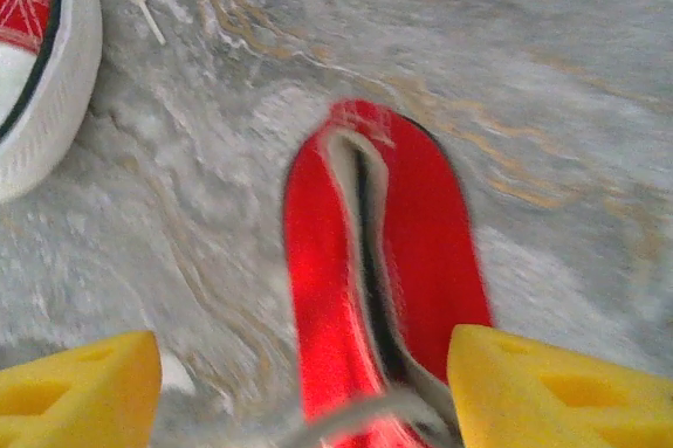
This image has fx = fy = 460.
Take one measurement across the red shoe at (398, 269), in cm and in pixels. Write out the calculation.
Physical size: about 6.0 cm
Edges: (292, 282), (476, 261)
Size in the image = sqrt((476 - 292)^2 + (282 - 261)^2) = 185 px
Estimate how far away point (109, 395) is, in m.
0.071
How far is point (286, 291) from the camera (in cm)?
18.7
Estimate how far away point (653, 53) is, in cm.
17.2
